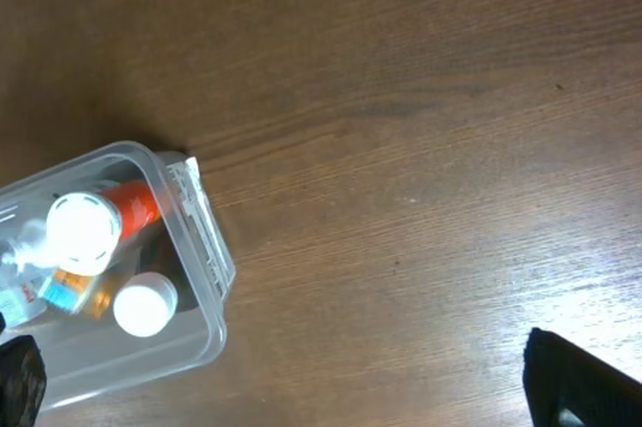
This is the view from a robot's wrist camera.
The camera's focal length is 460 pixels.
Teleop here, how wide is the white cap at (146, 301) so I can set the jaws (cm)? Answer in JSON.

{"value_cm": 3.0}

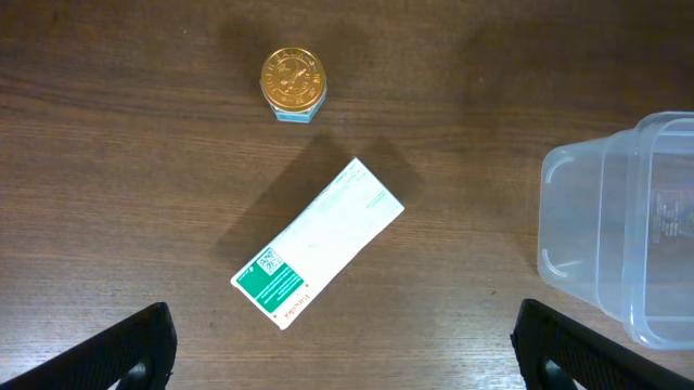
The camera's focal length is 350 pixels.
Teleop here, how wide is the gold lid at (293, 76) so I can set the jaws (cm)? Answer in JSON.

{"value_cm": 3.9}

